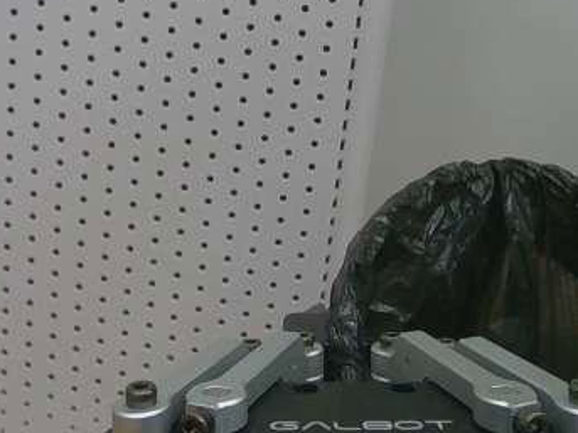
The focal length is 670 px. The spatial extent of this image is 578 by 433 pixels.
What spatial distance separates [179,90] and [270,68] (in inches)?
2.40

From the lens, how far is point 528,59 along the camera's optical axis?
35.47 inches

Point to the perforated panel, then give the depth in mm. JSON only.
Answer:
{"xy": [68, 96], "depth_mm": 431}

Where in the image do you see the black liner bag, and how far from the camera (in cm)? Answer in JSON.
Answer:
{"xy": [438, 223], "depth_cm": 25.6}

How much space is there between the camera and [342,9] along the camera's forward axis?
41.8 centimetres

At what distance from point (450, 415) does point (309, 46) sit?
12.62 inches

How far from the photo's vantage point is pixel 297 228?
45.6cm

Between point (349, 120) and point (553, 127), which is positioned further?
point (553, 127)

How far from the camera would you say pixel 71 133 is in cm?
43.7

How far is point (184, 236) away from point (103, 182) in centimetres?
6.5

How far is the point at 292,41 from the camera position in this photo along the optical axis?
422 mm

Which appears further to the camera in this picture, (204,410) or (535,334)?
(535,334)

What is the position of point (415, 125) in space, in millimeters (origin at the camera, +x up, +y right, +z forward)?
(129, 179, 925)

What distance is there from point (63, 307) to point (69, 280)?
2.1cm

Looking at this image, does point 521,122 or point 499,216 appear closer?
point 499,216

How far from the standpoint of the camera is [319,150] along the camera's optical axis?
0.44 meters

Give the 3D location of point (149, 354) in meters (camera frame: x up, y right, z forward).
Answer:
(-0.097, -0.099, 0.480)

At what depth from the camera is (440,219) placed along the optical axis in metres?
0.26

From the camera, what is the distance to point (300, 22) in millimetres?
419
